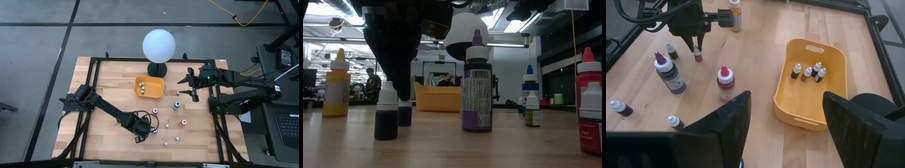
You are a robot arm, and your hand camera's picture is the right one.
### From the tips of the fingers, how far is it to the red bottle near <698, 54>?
36.4 cm

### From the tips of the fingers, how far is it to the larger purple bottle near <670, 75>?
29.3 cm

